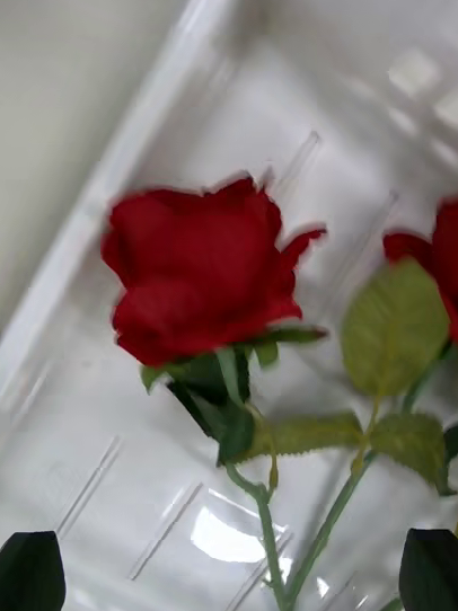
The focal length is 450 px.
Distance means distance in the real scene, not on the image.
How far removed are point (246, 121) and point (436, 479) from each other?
0.590 feet

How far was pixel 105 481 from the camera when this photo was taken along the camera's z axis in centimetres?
22.8

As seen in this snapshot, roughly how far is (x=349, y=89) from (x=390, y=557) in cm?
24.2

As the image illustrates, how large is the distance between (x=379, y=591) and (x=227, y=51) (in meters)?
0.287

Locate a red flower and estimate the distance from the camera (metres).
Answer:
(199, 273), 0.150 metres

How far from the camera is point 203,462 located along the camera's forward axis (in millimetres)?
228

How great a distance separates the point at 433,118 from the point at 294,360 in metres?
0.124

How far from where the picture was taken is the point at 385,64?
7.47 inches

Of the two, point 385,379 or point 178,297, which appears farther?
point 385,379

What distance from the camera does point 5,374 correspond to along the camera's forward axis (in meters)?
0.194

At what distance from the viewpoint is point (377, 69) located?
7.49 inches

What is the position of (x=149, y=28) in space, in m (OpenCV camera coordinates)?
(-0.036, -0.126, 0.205)

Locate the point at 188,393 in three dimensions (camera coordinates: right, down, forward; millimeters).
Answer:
(-19, 42, 209)

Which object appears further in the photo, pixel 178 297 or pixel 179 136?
pixel 179 136

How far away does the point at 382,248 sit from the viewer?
21.2cm

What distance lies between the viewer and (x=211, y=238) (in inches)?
5.81

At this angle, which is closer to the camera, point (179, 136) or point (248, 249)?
point (248, 249)

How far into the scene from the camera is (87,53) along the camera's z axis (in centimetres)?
20.6
